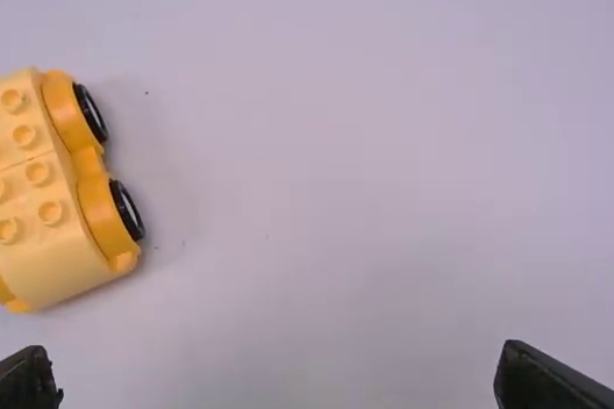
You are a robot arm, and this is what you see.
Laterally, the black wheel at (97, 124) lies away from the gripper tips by 0.08 metres left.
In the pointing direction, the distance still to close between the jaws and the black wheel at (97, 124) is 0.12 metres.
